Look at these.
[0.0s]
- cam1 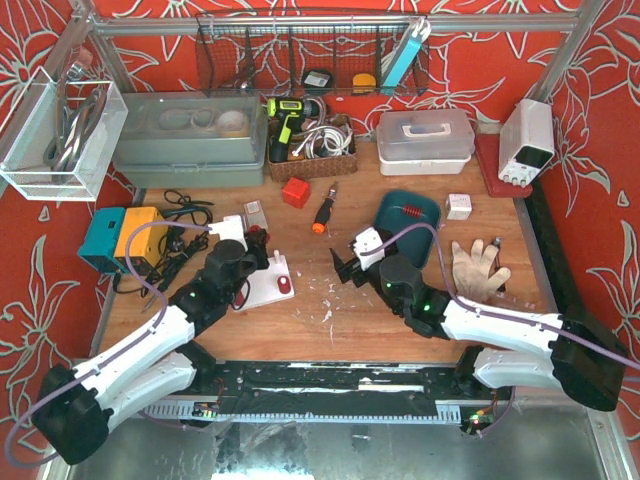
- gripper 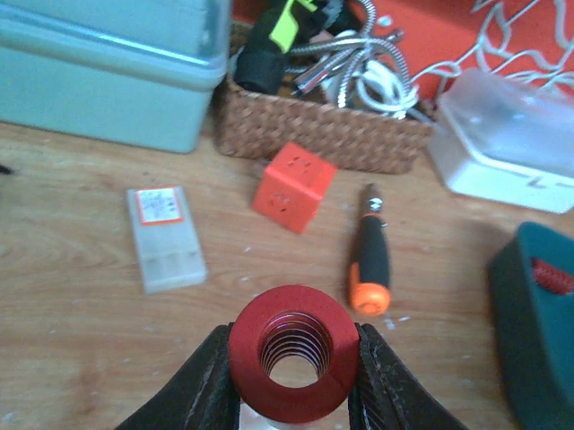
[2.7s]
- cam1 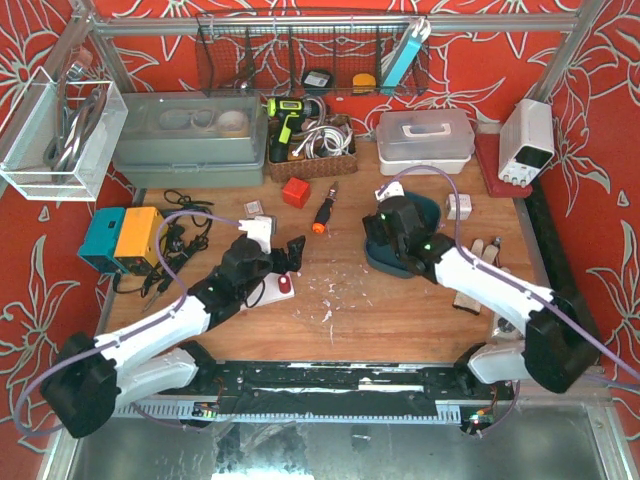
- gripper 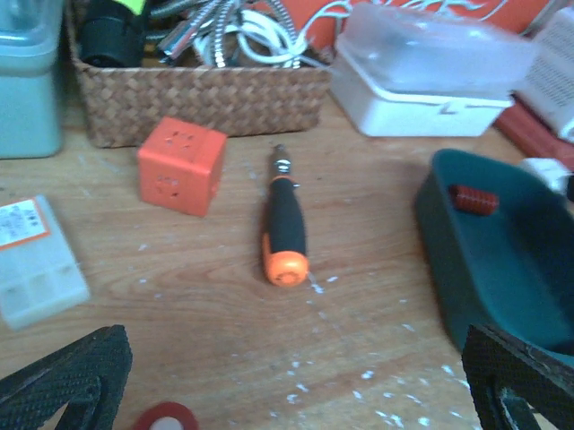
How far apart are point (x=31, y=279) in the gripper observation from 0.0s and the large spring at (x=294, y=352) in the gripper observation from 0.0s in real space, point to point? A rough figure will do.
9 in.

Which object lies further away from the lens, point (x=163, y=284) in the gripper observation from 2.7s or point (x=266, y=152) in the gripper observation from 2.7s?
Point (x=266, y=152) in the gripper observation from 2.7s.

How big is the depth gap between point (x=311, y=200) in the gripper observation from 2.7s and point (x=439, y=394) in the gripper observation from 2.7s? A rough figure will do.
4 in.

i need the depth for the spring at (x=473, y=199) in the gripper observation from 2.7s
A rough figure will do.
16 in.

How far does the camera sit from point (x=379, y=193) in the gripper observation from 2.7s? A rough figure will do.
16 in.

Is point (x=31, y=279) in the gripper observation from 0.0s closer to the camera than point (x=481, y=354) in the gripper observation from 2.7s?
No.

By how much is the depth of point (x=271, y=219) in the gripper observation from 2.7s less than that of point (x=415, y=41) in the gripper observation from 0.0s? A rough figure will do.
9 in.

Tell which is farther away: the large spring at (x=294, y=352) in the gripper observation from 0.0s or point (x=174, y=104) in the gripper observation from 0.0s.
Point (x=174, y=104) in the gripper observation from 0.0s.

